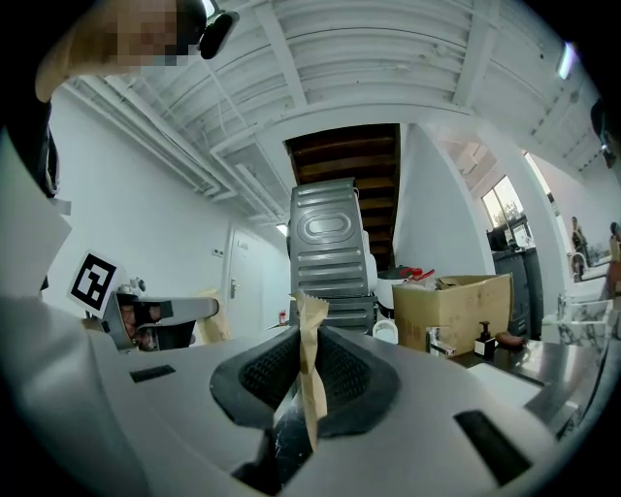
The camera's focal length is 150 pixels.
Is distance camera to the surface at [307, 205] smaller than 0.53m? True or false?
false

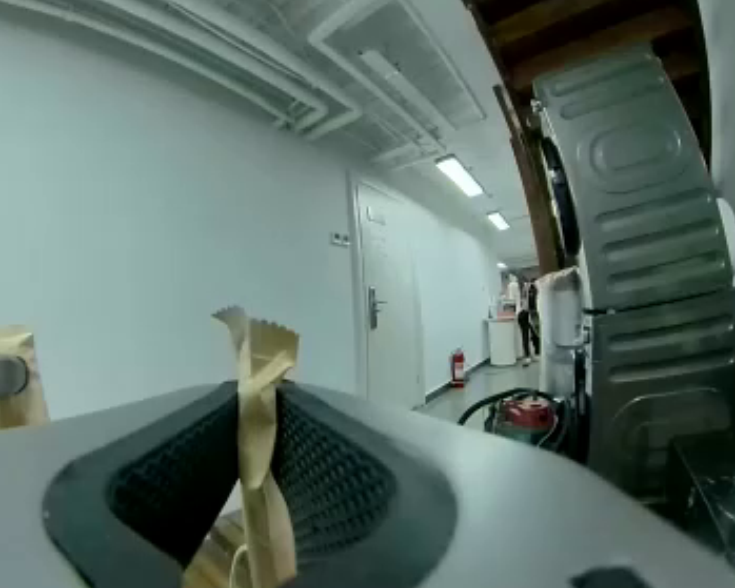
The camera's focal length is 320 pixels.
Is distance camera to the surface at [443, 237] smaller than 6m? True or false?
true

